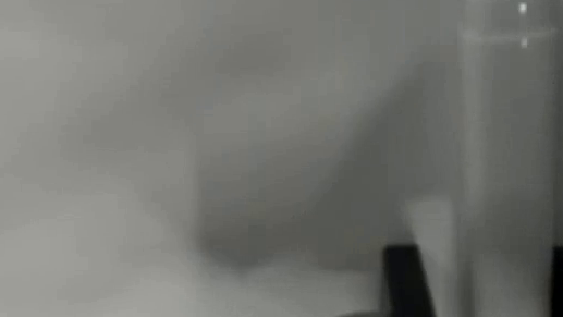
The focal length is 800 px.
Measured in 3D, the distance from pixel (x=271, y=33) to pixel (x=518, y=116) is 4.9 centimetres.
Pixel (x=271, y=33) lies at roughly 14.6 centimetres from the camera.
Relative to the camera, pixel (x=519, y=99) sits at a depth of 14.8 centimetres.
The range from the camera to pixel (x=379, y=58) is 14.9 centimetres.
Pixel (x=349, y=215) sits 16.2 centimetres from the camera.
